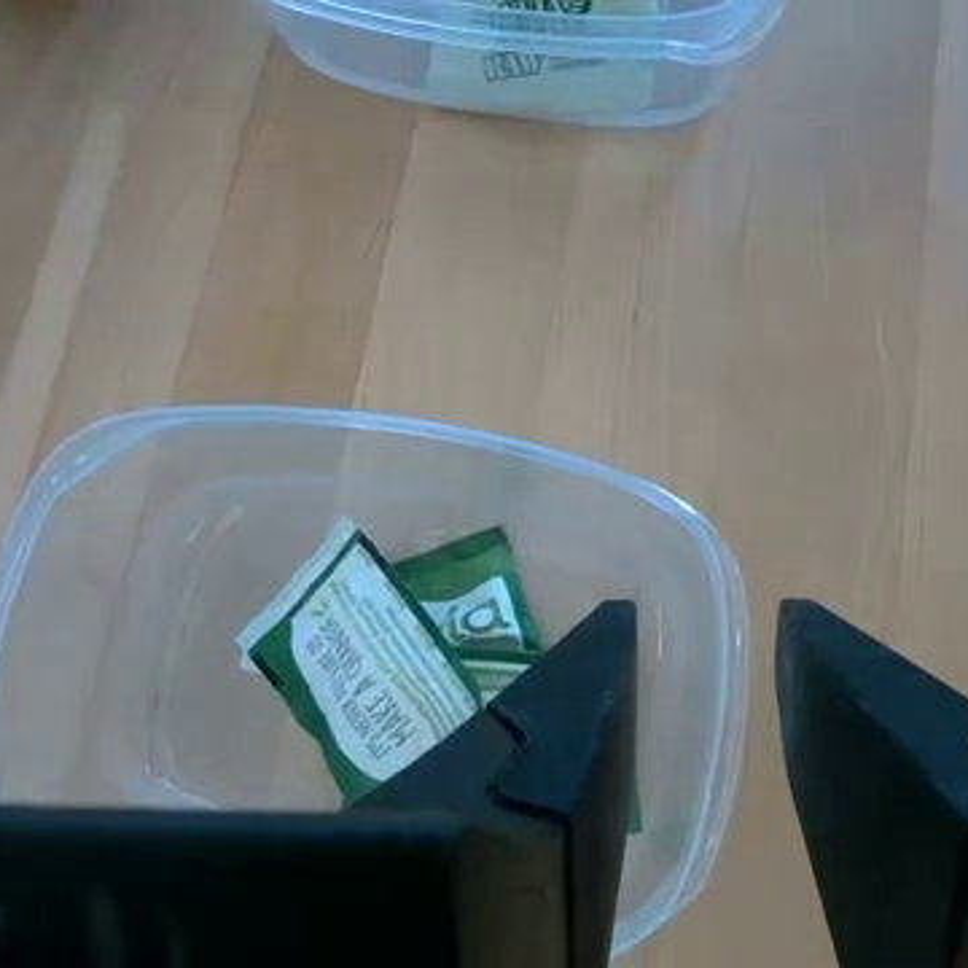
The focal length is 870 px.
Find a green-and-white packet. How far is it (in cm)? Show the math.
Location: (342, 643)
Edges: (288, 705), (421, 608)
Apparent size = √((421 - 288)² + (705 - 608)²) = 165 px
Actual size ≈ 3.7 cm
Depth = focal length · actual size / apparent size = 870 · 3.7 / 165 = 19.5 cm
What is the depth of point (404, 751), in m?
0.180
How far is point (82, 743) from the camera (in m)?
0.202
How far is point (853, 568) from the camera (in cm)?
20.8
